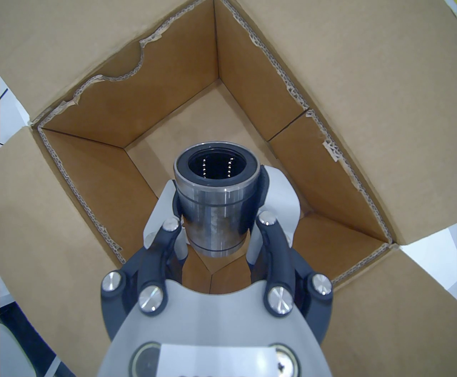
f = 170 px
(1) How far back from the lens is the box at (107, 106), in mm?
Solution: 201 mm.
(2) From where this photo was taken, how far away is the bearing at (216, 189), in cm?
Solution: 9 cm.
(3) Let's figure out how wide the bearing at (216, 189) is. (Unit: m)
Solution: Roughly 0.04 m.
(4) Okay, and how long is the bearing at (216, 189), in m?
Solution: close to 0.08 m
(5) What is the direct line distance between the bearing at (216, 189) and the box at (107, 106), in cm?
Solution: 20 cm
